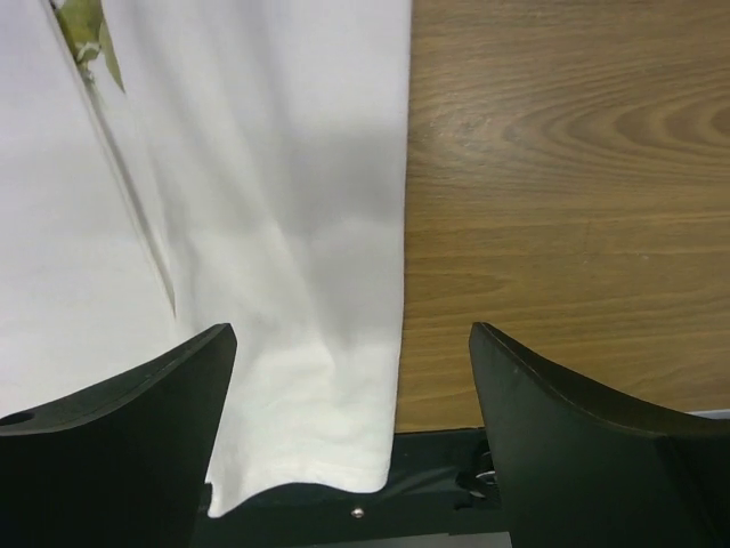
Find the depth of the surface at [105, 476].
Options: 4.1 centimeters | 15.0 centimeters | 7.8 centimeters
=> 7.8 centimeters
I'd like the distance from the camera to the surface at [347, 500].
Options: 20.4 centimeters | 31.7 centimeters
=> 31.7 centimeters
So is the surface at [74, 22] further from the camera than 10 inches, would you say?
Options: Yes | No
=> No
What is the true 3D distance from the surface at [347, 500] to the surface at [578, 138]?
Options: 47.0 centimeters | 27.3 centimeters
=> 27.3 centimeters
